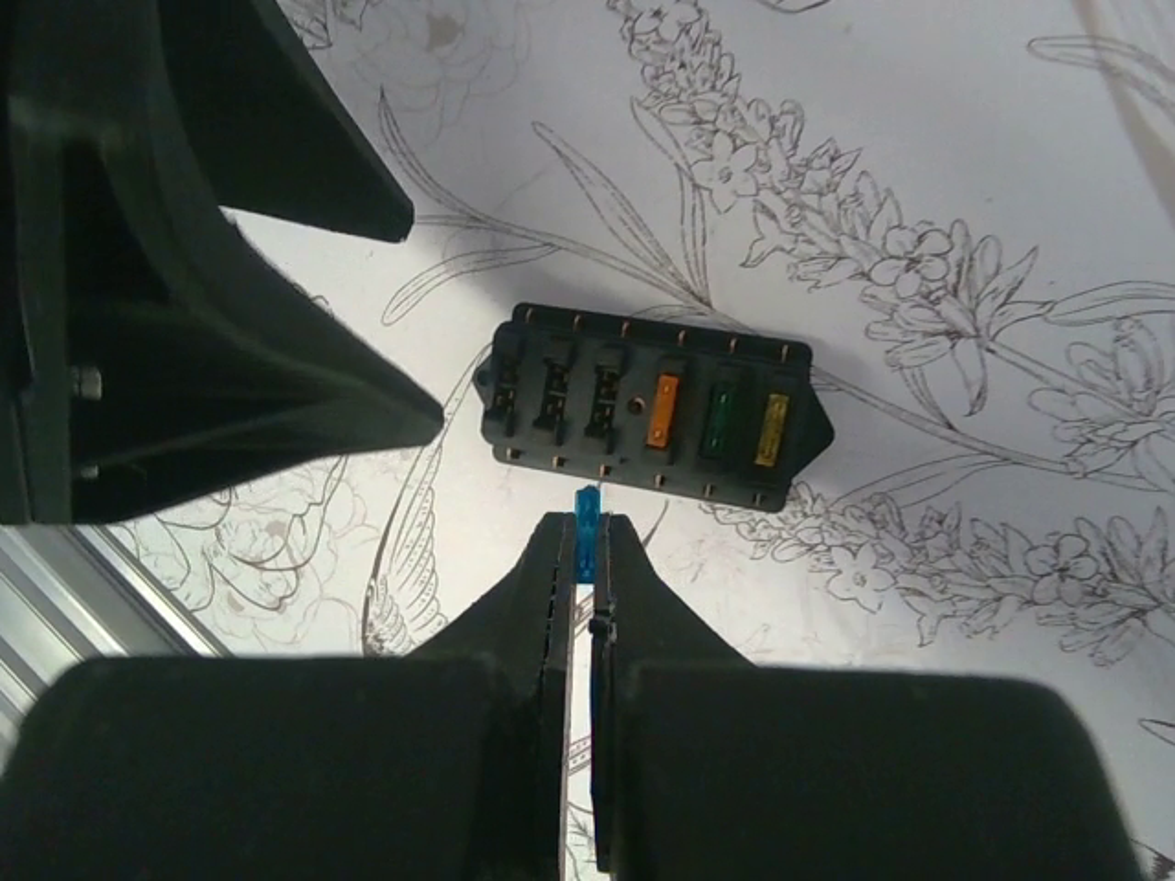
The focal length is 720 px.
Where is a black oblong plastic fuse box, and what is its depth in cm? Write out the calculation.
Pixel: (687, 412)
Edges: (642, 487), (667, 324)
Size in the image = sqrt((667 - 642)**2 + (487 - 324)**2) = 165 px
Actual size ~ 5.0 cm
Distance = focal length * actual size / size in the image = 720 * 5.0 / 165 = 21.8 cm
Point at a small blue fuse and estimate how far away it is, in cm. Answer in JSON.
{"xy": [590, 496], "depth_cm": 14.6}
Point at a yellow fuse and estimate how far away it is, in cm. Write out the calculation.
Pixel: (777, 402)
Edges: (765, 465), (779, 393)
Size in the image = sqrt((779 - 765)**2 + (465 - 393)**2) = 73 px
Actual size ~ 2.0 cm
Distance = focal length * actual size / size in the image = 720 * 2.0 / 73 = 19.7 cm
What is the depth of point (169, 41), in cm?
14.8
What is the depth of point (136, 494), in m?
0.139
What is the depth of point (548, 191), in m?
0.235
